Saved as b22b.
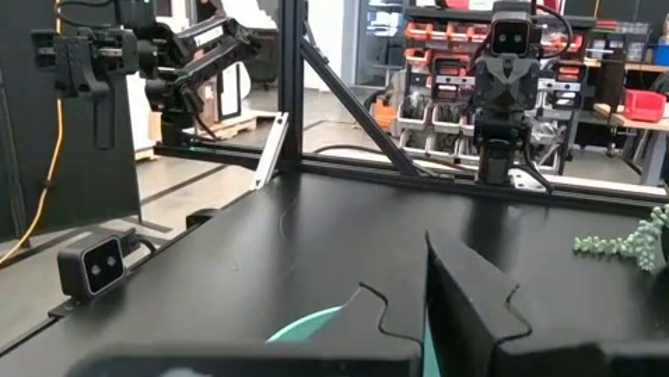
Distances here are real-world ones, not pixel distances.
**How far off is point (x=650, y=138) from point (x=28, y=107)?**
10.2 ft.

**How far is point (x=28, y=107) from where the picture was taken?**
6.8 ft.

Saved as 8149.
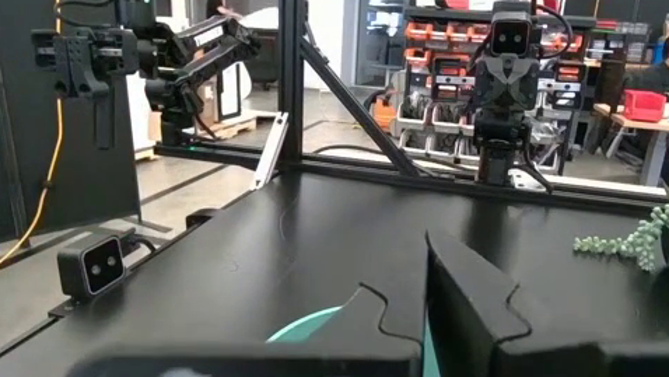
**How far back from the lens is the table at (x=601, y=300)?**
1.4 ft.

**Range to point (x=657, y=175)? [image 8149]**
7.9 ft.

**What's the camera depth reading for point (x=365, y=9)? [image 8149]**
14.9 ft.

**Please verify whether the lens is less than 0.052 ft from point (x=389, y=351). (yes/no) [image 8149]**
No.

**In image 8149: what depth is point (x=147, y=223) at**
8.8 ft.

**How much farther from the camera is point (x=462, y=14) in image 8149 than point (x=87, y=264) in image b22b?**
5.4 ft.

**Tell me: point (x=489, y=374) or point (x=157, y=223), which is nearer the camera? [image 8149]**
Point (x=489, y=374).

